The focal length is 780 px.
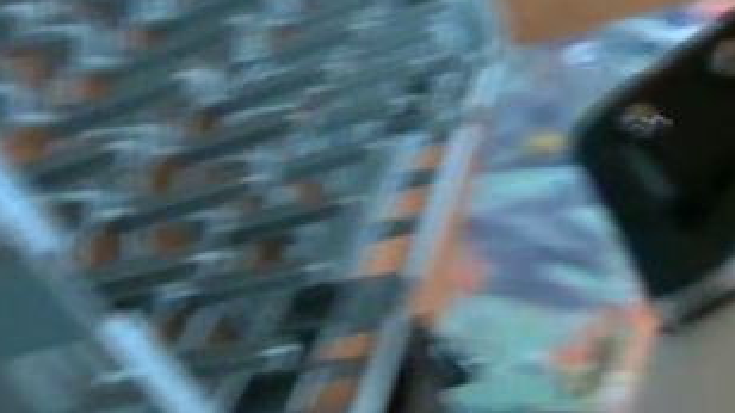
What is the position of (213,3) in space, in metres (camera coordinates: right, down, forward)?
(-0.086, -0.116, 0.463)

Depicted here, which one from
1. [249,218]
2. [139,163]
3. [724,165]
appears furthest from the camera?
[249,218]

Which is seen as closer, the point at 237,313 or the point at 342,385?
the point at 342,385

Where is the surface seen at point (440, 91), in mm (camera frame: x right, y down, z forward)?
(57, -86, 589)

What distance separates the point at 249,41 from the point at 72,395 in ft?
0.89

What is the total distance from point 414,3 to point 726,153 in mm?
540

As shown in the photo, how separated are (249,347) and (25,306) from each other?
173mm

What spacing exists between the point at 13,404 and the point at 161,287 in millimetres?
114

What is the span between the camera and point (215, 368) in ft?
1.30

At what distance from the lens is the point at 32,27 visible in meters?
0.36

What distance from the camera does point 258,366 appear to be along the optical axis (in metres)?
0.40

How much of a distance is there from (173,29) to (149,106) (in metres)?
0.05

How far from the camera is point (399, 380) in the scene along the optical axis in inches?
21.77

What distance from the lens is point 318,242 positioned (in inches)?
18.22

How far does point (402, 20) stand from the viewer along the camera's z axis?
0.62m

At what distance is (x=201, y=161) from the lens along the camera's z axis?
0.44 m

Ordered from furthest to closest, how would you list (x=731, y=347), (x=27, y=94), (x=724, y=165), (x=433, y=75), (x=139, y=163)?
(x=433, y=75)
(x=139, y=163)
(x=27, y=94)
(x=724, y=165)
(x=731, y=347)

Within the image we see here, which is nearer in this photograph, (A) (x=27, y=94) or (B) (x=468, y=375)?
(A) (x=27, y=94)

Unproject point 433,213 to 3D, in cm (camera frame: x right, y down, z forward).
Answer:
(4.1, 0.5, 47.5)

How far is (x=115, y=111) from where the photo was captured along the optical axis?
39.1 centimetres

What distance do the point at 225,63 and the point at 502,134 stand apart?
0.57m

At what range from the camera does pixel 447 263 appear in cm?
71.7

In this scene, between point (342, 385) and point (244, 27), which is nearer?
point (342, 385)
